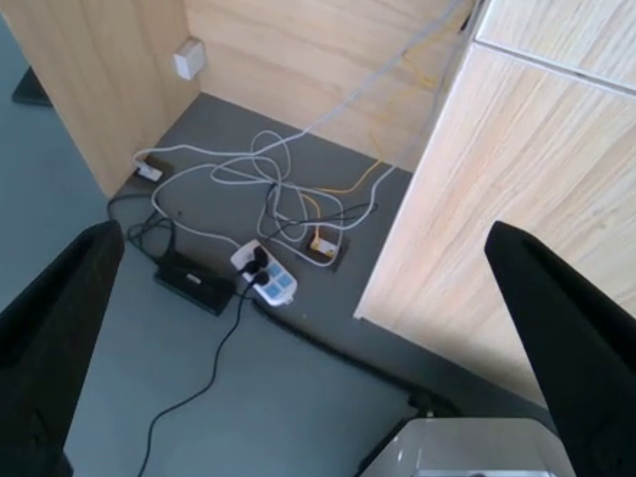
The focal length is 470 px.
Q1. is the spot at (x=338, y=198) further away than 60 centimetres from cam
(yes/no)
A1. yes

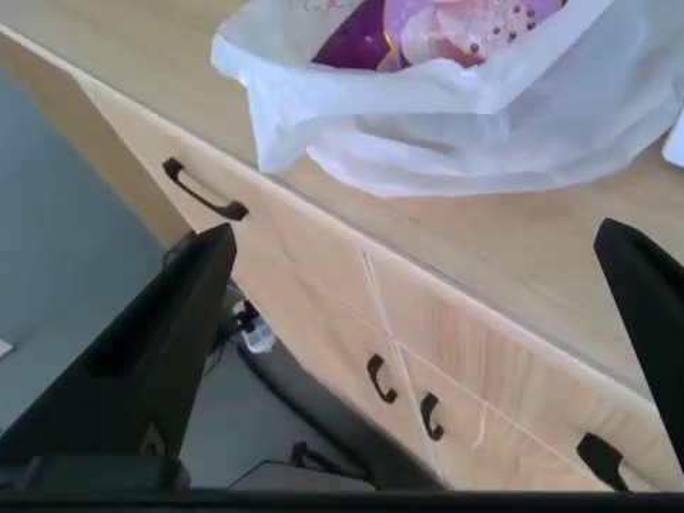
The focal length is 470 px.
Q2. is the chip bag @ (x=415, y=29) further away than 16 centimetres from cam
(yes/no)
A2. yes

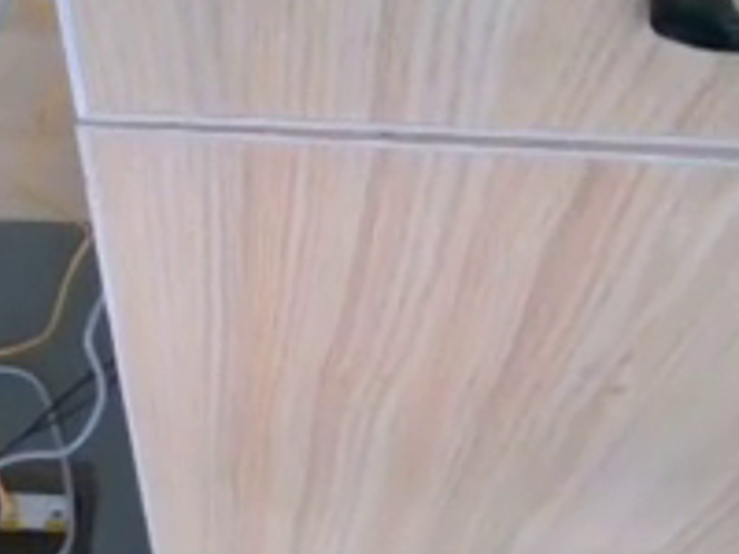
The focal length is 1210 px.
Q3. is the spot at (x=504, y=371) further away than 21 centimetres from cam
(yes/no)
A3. yes

